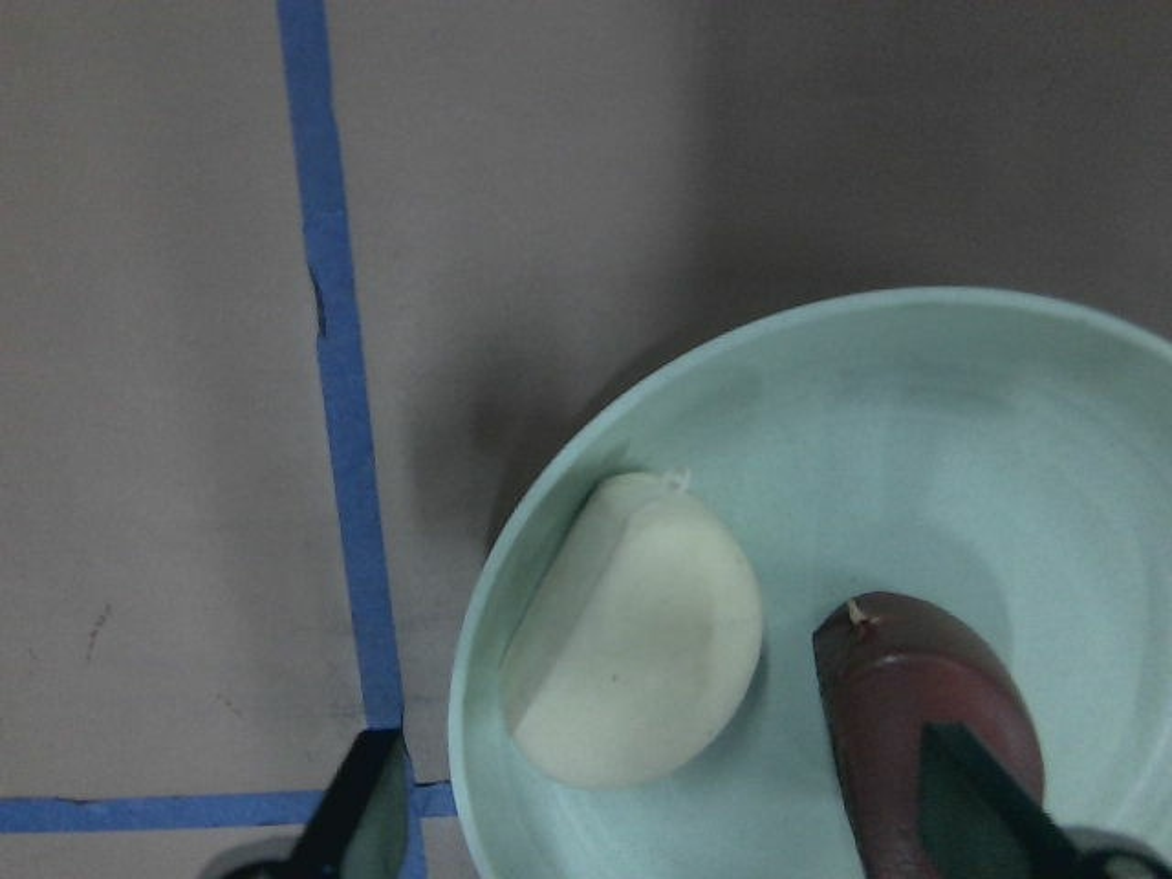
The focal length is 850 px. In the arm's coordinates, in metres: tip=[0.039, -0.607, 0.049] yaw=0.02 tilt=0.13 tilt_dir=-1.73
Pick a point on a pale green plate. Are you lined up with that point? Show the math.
Pale green plate: pixel (958, 449)
Going straight down, the gripper lands at: (654, 719)
Gap right in the picture ≈ 0.072 m
Gap up in the picture ≈ 0.046 m
Picture right, in the arm's axes = (cos(yaw), sin(yaw)) = (cos(0.02), sin(0.02)) = (1.000, 0.020)
Picture up, in the arm's axes = (-sin(yaw), cos(yaw)) = (-0.020, 1.000)
Move = gap right · picture right + gap up · picture up = 0.072 · (1.000, 0.020) + 0.046 · (-0.020, 1.000) = (0.071, 0.047) m
Target = tip + move = (0.039, -0.607) + (0.071, 0.047) = (0.110, -0.560) m
Length of the move = √(0.071² + 0.047²) = 0.085 m
Lined up (within 0.02 m)? 0.085 ≥ 0.02, so no
